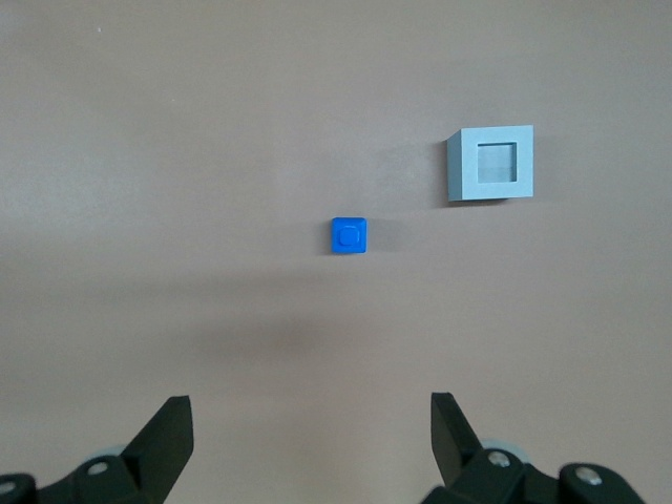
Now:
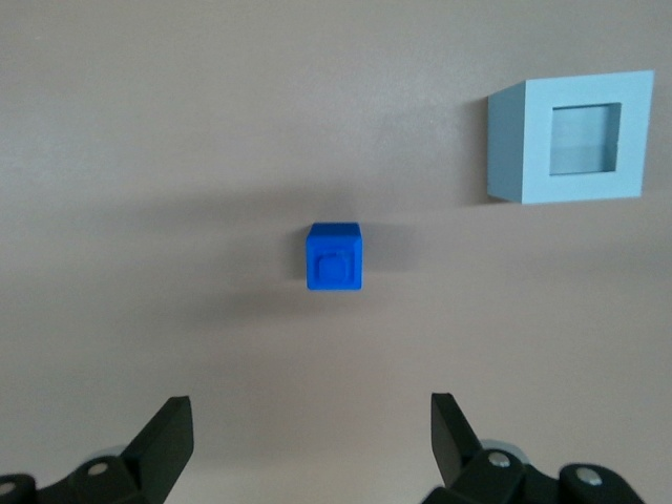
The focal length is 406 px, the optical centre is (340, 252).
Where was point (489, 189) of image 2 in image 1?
[449, 197]
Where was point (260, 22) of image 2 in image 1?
[308, 94]
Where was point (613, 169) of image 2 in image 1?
[515, 180]
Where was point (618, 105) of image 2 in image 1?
[515, 144]
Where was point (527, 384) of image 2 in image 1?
[481, 335]
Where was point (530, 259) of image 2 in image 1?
[478, 244]
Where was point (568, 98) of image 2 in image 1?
[486, 139]
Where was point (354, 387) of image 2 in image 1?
[360, 334]
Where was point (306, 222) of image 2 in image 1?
[330, 216]
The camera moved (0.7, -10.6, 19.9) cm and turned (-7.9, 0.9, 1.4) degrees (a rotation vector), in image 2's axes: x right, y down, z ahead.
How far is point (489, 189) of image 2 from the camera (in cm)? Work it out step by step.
Match in image 1: (449, 197)
Lens distortion: small
Without the rotation = (449, 197) rotated by (7.9, -0.9, -1.4) degrees = (443, 136)
Disparity in y = 136 - 189 = -53 px
Pixels from centre = 136 - 252 = -116 px
Depth = (focal length * move down - pixels from centre * move ahead) / disparity = (406 * (-10.6) - (-116) * 19.9) / (-53) = (-4303.6 - (-2308.4)) / (-53) = -1995.2 / (-53) = 37.6 cm
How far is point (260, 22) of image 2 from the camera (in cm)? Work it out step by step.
Match in image 1: (308, 94)
Lens distortion: small
Without the rotation = (308, 94) rotated by (7.9, -0.9, -1.4) degrees = (294, 26)
Disparity in x = 294 - 260 = 34 px
Pixels from centre = 294 - 340 = -46 px
Depth = (focal length * move right - pixels from centre * move ahead) / disparity = (406 * 0.7 - (-46) * 19.9) / 34 = (284.2 - (-915.4)) / 34 = 1199.6 / 34 = 35.3 cm
